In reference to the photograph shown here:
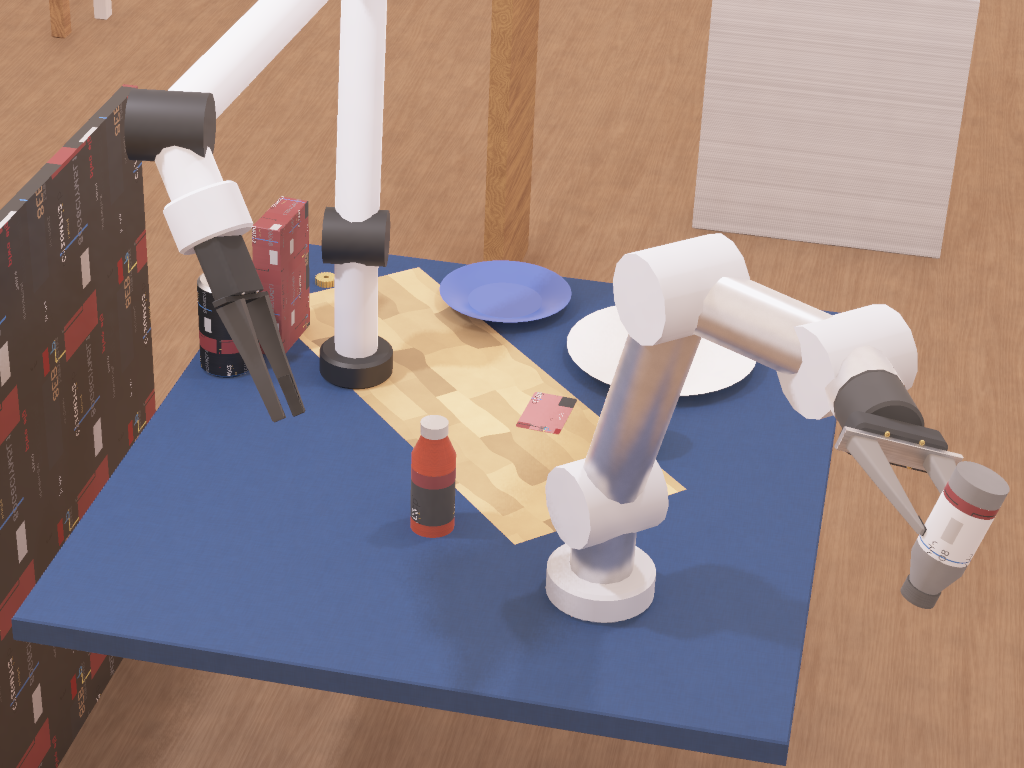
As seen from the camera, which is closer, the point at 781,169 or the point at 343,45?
the point at 343,45

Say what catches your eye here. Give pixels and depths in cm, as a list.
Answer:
- card (546, 413): 253.1 cm
- plate (505, 291): 279.0 cm

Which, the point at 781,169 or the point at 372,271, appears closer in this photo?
the point at 372,271

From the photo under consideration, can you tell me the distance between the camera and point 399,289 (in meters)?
2.792

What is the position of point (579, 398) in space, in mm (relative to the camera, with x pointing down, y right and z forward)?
(18, 82, 2566)

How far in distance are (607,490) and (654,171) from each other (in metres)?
2.635

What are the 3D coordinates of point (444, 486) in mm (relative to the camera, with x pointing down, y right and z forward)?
(110, -72, 2269)

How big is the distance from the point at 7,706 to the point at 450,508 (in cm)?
75.1

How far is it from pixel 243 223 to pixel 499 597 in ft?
1.639

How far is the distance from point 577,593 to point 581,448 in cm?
33.4

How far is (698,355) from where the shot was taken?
8.731 ft

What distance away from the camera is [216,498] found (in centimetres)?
234.9

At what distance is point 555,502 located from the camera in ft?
7.087

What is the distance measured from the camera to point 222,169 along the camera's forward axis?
15.067 ft

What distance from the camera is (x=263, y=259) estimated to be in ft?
8.403

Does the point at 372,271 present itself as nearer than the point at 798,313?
No

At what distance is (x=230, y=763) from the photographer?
9.577ft

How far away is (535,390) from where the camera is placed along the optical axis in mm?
2578
